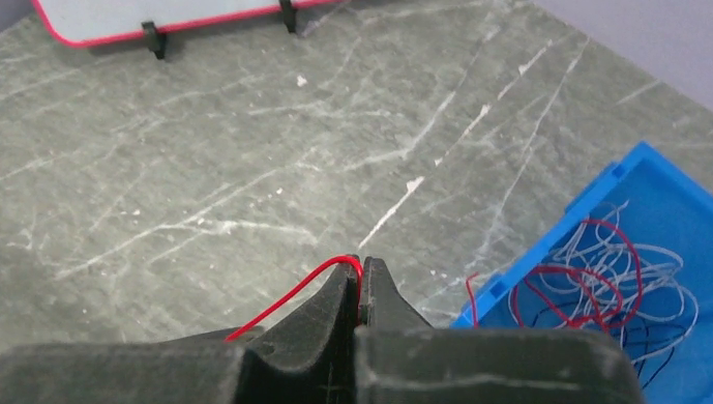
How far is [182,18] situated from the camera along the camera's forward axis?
0.51 m

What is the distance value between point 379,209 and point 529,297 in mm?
165

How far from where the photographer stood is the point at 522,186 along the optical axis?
1.475 ft

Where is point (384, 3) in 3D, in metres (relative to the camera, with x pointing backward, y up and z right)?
(-0.552, 0.242, 0.035)

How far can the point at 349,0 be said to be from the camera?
0.56 m

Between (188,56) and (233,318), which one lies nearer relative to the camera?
(233,318)

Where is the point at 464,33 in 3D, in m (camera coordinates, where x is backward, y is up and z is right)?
(-0.528, 0.199, 0.128)

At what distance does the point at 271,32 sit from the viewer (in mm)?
543

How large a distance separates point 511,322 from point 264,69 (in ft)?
1.24

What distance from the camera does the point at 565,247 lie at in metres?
0.40

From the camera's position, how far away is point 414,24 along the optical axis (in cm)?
53.8

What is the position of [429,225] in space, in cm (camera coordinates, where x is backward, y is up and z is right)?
(-44.0, -2.3, 7.3)

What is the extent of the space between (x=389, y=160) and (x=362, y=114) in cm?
6.3

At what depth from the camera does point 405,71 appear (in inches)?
20.14

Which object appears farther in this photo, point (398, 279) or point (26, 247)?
point (26, 247)

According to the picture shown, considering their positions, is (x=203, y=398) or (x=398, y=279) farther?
(x=398, y=279)

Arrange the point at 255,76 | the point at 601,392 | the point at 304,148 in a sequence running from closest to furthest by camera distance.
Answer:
the point at 601,392 < the point at 304,148 < the point at 255,76

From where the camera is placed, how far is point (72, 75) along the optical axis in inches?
21.05

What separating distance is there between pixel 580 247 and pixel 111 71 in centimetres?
54.0

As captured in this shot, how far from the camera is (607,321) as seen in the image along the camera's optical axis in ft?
1.25

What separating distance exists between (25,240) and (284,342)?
49.2 cm

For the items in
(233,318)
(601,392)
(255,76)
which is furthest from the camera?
(255,76)

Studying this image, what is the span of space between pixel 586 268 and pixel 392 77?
286 mm
